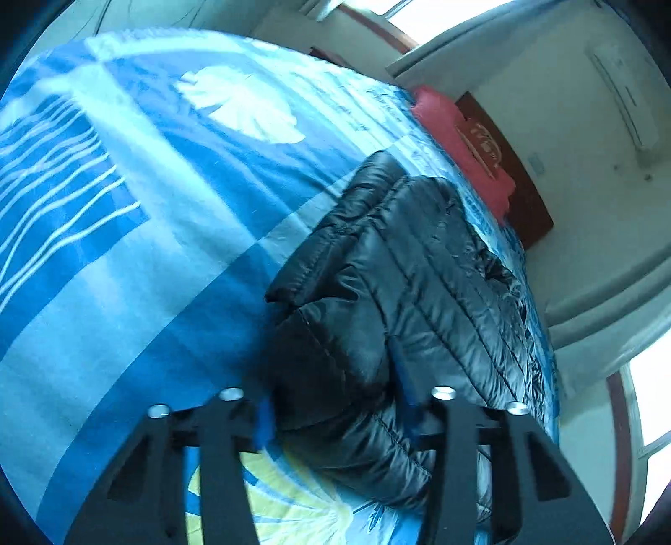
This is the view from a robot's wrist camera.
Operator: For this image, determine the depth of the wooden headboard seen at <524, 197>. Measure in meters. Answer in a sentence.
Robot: The camera sees the wooden headboard seen at <524, 197> at a depth of 1.383 m.
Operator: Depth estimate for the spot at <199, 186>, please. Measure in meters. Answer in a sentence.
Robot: Measured from the camera, the spot at <199, 186> is 0.129 m away.
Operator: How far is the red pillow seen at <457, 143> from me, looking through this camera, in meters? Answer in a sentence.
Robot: Relative to the camera, the red pillow seen at <457, 143> sits at a depth of 1.090 m.
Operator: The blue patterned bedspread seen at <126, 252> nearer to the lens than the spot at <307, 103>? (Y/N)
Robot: Y
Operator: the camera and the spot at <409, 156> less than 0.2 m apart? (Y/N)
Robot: N
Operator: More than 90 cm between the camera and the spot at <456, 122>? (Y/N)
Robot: Y
